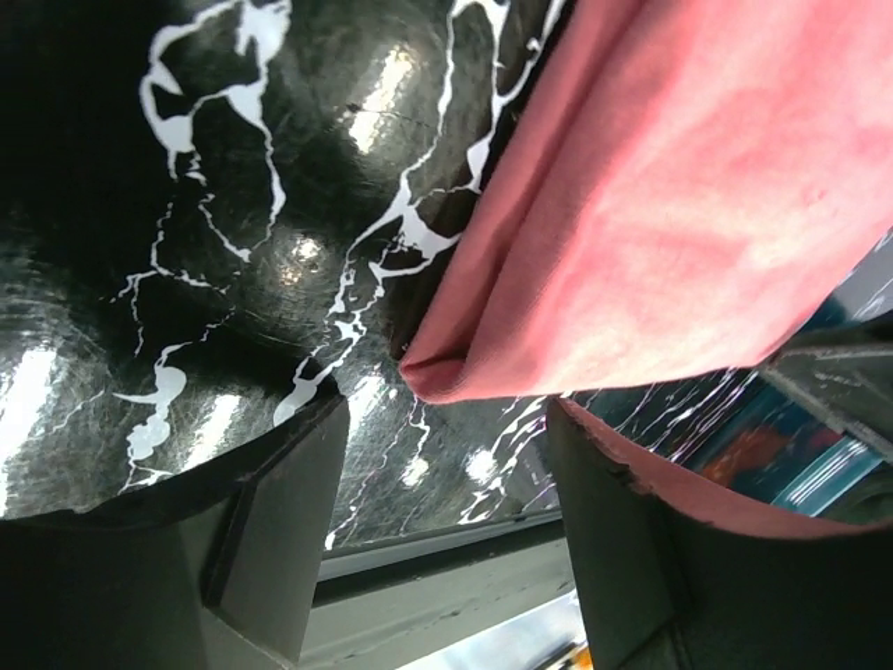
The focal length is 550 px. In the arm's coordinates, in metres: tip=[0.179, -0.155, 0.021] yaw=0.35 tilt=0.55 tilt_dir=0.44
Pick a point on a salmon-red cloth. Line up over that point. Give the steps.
Salmon-red cloth: at (689, 187)
Where the gripper would land: (437, 404)
Gap right in the picture ≈ 0.078 m
Gap up in the picture ≈ 0.045 m
Picture right, in the arm's axes = (cos(yaw), sin(yaw)) = (cos(0.35), sin(0.35)) = (0.939, 0.343)
Picture up, in the arm's axes = (-sin(yaw), cos(yaw)) = (-0.343, 0.939)
Move = gap right * picture right + gap up * picture up = 0.078 * (0.939, 0.343) + 0.045 * (-0.343, 0.939) = (0.058, 0.069) m
Target = tip + move = (0.179, -0.155) + (0.058, 0.069) = (0.237, -0.086) m
Distance to move = sqrt(0.058^2 + 0.069^2) = 0.090 m
Lined up before moving (within 0.02 m)? 0.090 >= 0.02, so no
